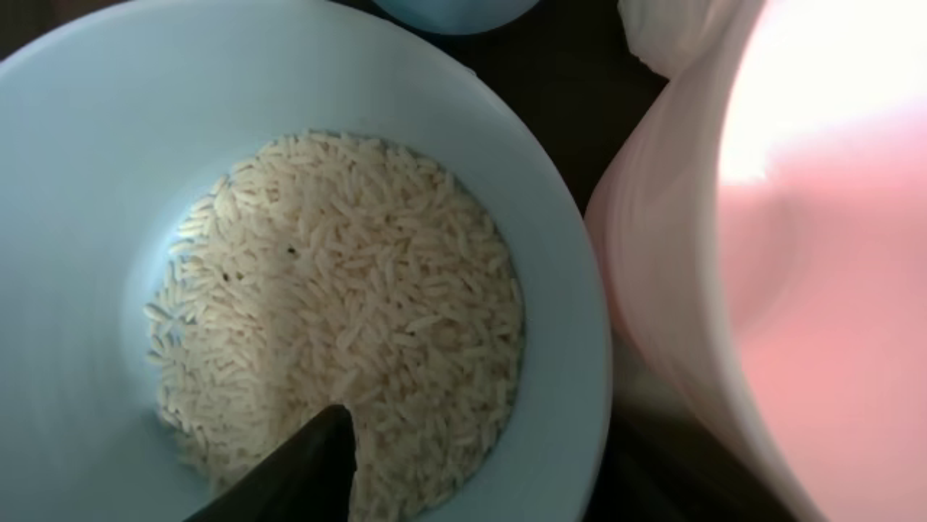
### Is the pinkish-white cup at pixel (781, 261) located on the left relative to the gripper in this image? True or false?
False

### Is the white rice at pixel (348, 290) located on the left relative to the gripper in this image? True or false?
True

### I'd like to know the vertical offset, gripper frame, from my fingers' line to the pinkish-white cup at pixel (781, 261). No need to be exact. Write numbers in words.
One inch up

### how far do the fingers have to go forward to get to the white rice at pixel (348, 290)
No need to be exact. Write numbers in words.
One inch

